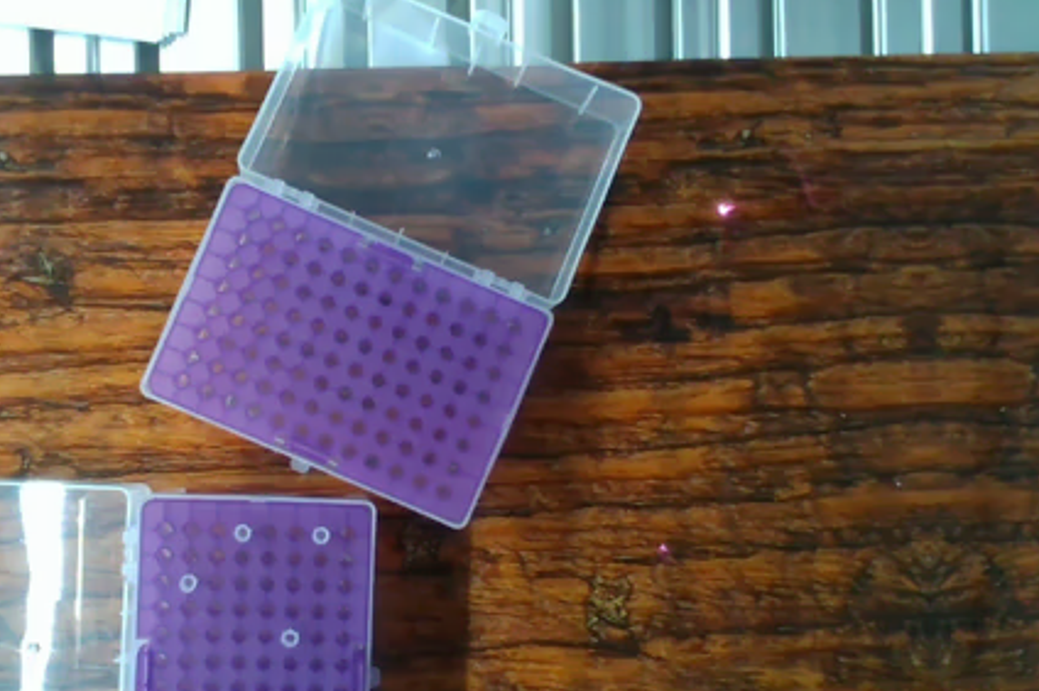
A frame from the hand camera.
<question>Turned upside down by a half turn, would the image show the darker purple rack located at 256,564 in its left half? Format: JSON</question>
<answer>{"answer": "no"}</answer>
<question>Taking x to grow rightward, would the offset dx = x_centre - x_object for the darker purple rack located at 256,564 be positive or negative? Format: JSON</question>
<answer>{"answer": "positive"}</answer>
